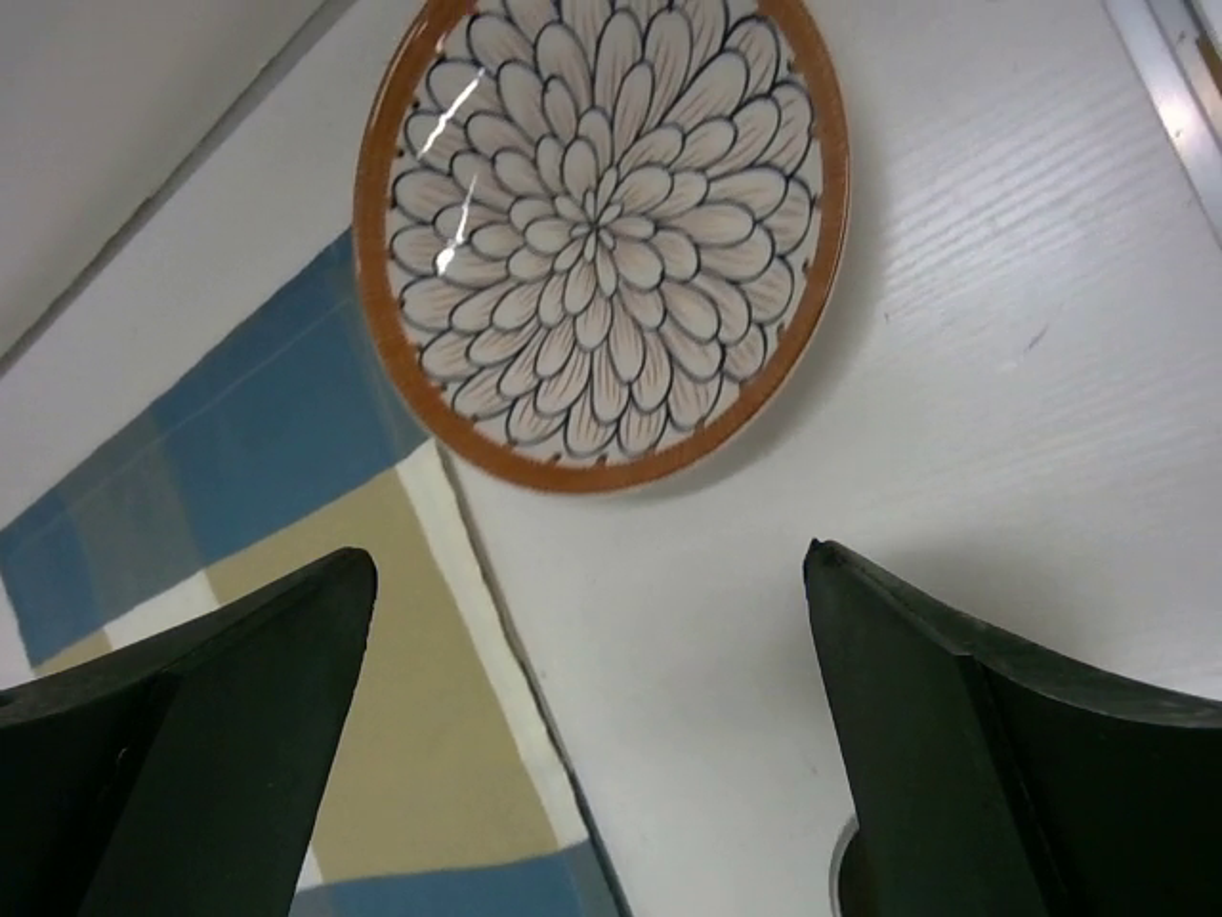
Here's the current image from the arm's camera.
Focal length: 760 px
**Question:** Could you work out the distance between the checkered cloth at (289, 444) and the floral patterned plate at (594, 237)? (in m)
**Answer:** 0.209

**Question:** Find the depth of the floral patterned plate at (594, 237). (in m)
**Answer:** 0.297

